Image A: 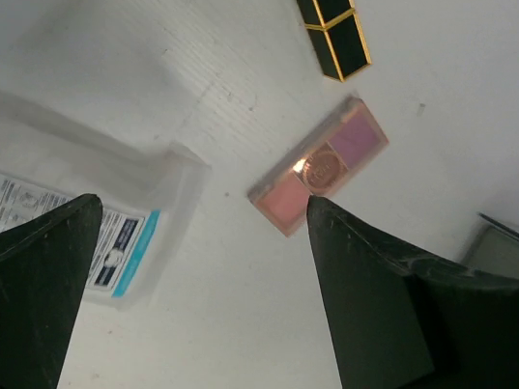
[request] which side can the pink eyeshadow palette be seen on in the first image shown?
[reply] Right
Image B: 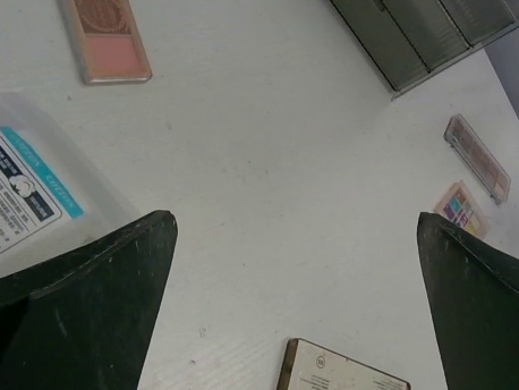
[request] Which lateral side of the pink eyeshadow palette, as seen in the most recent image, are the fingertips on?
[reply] Right
